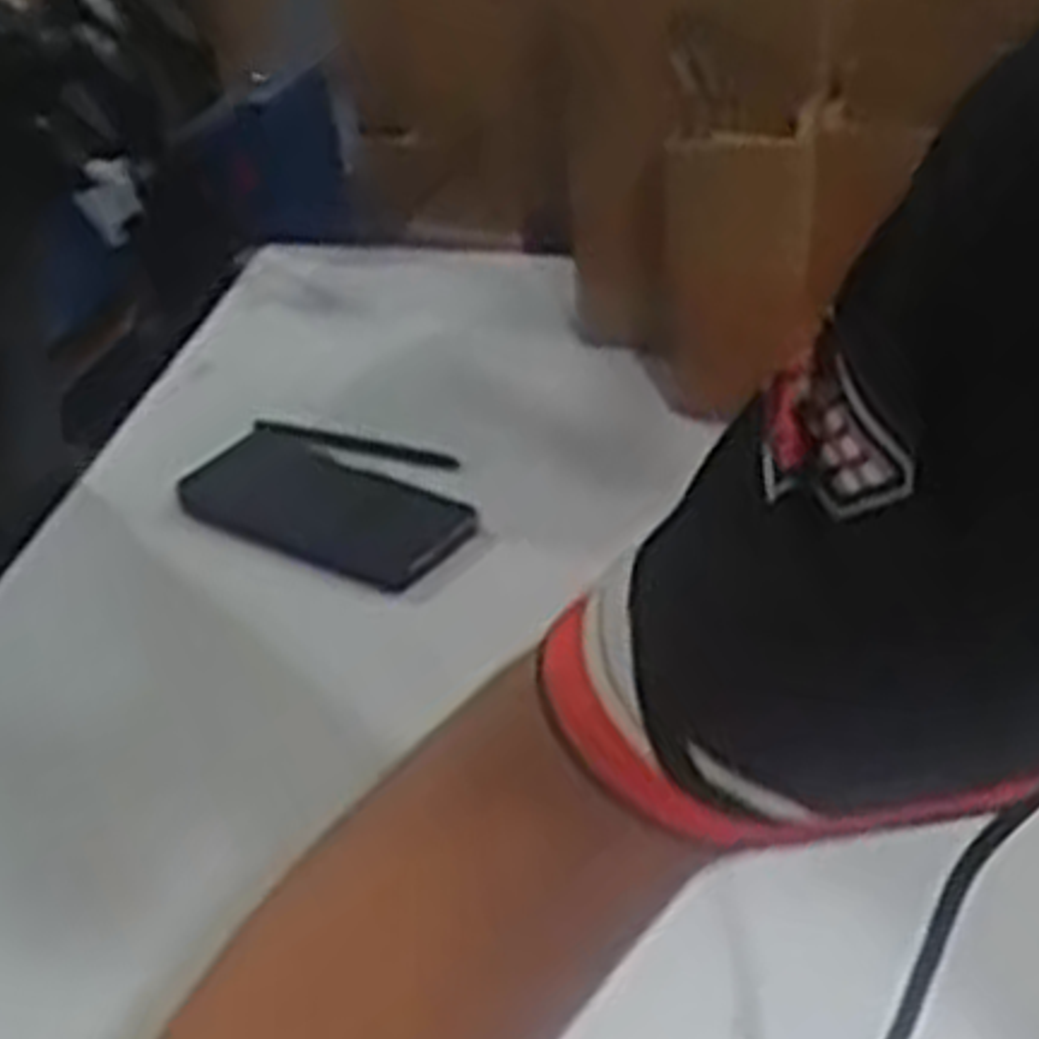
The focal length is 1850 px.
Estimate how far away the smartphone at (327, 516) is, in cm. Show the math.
Edges: (212, 457), (469, 542)
Physical size across the view ≈ 15.3 cm
Size in the image = √((469 − 212)² + (542 − 457)²) = 271 px
Depth = focal length × physical size ÷ size in the image = 1850 × 15.3 ÷ 271 = 104.4 cm
